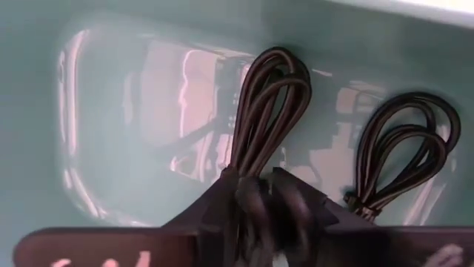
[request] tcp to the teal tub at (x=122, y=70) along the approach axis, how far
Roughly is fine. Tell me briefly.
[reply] 63 millimetres.
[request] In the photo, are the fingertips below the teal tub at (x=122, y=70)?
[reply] Yes.
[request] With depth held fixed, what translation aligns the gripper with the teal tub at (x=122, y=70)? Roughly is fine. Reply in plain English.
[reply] 83 millimetres to the left and 41 millimetres up in the tool frame.
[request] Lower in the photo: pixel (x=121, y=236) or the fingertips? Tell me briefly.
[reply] In the photo, pixel (x=121, y=236) appears lower than the fingertips.
